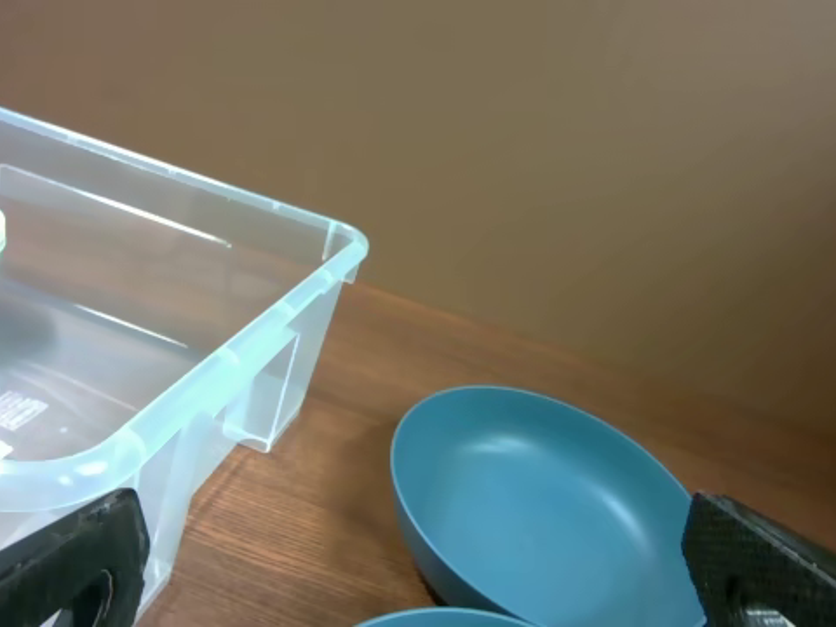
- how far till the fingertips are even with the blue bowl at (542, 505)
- 21.8 cm in the pointing direction.
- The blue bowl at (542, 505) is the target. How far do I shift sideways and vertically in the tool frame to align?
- It's 7.4 cm right and 20.4 cm down in the gripper's frame.
